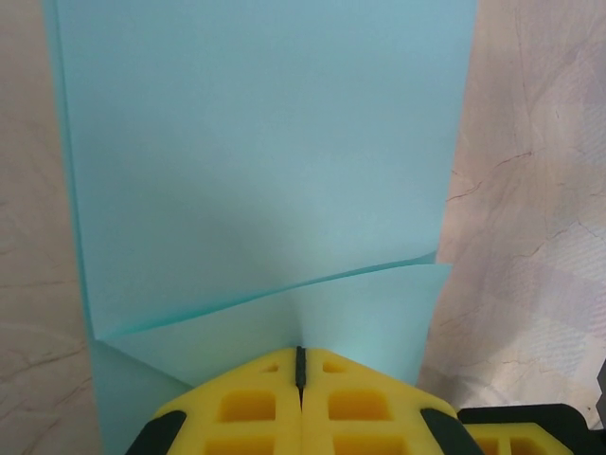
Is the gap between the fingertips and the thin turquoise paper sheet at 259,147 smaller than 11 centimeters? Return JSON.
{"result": true}
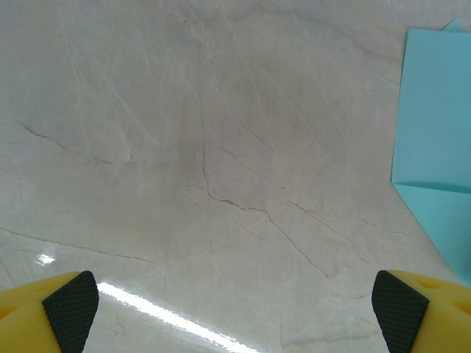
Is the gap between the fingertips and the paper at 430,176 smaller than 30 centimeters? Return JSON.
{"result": true}
